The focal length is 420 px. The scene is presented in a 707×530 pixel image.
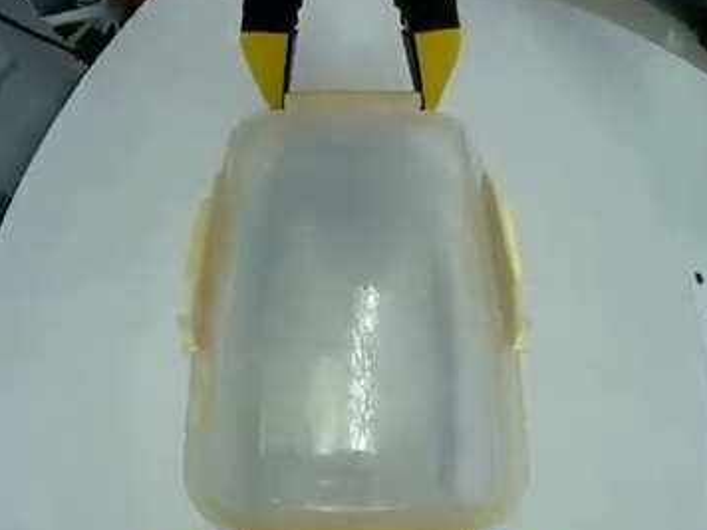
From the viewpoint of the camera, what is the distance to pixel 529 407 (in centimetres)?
21.5

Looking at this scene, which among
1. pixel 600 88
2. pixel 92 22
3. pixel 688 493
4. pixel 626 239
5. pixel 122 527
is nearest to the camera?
pixel 122 527

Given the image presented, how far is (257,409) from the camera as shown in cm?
16.6

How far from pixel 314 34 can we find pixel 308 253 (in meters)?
0.29

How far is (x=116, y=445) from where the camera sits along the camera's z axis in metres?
0.19

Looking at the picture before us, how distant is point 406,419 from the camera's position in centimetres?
16.3

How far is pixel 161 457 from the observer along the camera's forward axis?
189 millimetres

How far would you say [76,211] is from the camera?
263 mm

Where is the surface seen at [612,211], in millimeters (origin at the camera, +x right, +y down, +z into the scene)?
(211, -53, 296)

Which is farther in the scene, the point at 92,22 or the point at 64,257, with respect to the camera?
the point at 92,22

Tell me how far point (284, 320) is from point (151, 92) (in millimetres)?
280

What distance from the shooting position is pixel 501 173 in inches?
11.78

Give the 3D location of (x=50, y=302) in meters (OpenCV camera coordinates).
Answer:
(-0.203, 0.016, 0.228)

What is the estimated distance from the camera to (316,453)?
15.6cm

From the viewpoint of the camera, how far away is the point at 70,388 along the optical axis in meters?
0.20

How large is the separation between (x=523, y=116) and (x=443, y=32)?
0.21 meters

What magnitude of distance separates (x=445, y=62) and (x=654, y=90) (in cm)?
46.4

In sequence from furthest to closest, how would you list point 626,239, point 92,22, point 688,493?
point 92,22 → point 626,239 → point 688,493

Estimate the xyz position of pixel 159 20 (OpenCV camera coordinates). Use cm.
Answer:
(-22.4, -30.5, 40.1)

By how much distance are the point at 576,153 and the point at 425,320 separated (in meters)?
0.25

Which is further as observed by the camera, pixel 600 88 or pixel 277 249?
pixel 600 88

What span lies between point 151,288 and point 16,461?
0.478 ft
